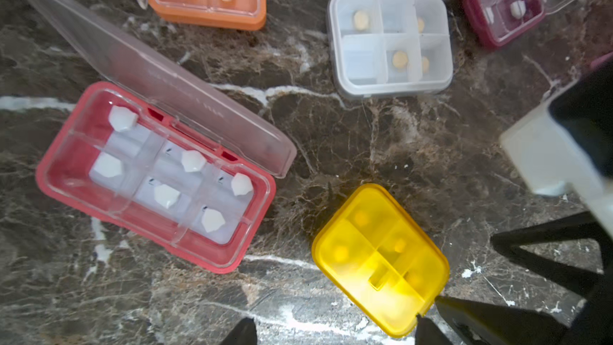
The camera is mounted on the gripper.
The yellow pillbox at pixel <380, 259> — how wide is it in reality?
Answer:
~0.099 m
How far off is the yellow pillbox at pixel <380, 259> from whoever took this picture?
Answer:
~0.172 m
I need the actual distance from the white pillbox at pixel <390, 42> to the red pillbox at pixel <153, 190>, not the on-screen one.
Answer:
~0.186 m
